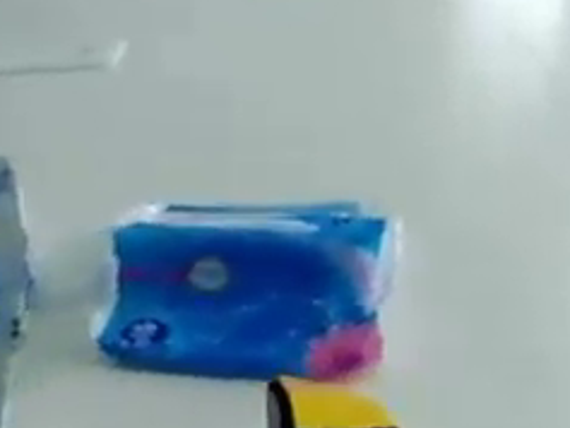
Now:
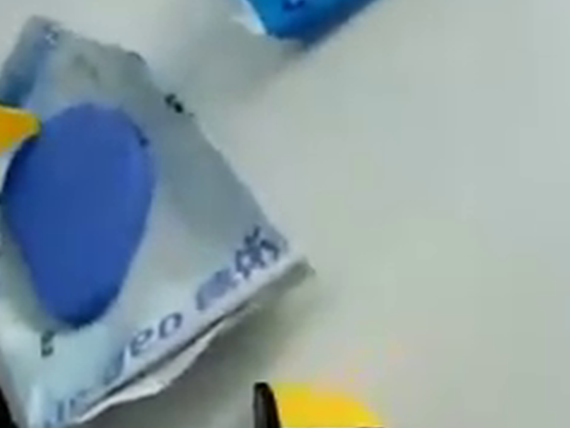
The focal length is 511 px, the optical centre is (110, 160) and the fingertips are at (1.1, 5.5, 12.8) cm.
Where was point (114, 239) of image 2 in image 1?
out of view
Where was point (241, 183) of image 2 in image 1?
[0, 414]
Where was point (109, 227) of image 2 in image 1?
out of view
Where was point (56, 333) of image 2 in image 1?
out of view
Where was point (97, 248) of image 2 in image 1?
out of view
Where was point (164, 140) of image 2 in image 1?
out of view
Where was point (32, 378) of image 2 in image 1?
out of view
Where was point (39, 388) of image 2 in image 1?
out of view
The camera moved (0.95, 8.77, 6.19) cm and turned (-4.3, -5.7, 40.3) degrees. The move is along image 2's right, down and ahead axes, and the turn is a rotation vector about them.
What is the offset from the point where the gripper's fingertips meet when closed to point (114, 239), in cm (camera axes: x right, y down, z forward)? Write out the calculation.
Match in image 1: out of view, so can't triangulate
Estimated depth ~ 18.1 cm
Right of the camera = (x - centre x) * depth / focal length = (114 - 110) * 18.1 / 511 = 0.1 cm
Down from the camera = (y - centre y) * depth / focal length = (239 - 160) * 18.1 / 511 = 2.8 cm
Offset = (right, down, depth) - fingertips = (0.1, 2.8, 18.1) - (1.1, 5.5, 12.8) = (-1.0, -2.7, 5.3) cm
Would closing now pinch that exact spot? no
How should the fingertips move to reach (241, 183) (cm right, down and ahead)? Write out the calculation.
Match in image 1: (0, 414)
Lens distortion: too large to triangulate
Estimated depth ~ 14.6 cm
Right of the camera = (x - centre x) * depth / focal length = (241 - 110) * 14.6 / 511 = 3.7 cm
Down from the camera = (y - centre y) * depth / focal length = (183 - 160) * 14.6 / 511 = 0.7 cm
Offset = (right, down, depth) - fingertips = (3.7, 0.7, 14.6) - (1.1, 5.5, 12.8) = (2.6, -4.8, 1.8) cm
Would closing now pinch that exact spot? no
